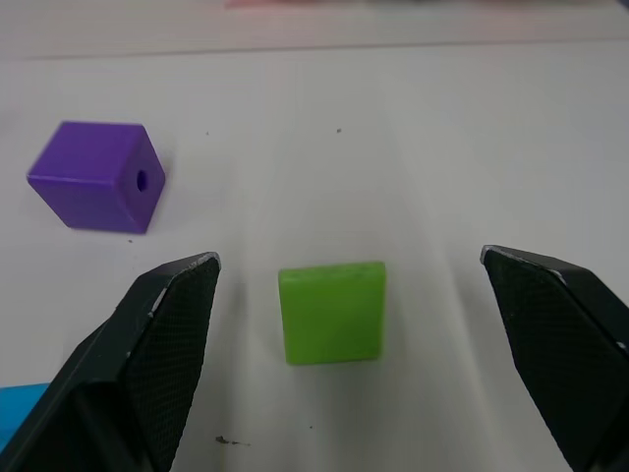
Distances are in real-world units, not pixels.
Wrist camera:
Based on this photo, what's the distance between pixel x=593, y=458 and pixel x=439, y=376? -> approx. 49 millimeters
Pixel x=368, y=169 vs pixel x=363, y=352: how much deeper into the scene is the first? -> approx. 53 millimeters
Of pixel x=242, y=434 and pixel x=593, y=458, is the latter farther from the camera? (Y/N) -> N
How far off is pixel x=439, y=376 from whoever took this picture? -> approx. 111 millimeters
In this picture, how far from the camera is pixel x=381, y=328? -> approx. 106 millimeters
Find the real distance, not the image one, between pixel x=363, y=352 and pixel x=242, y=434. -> approx. 39 millimeters
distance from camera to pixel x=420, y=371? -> approx. 111 millimeters
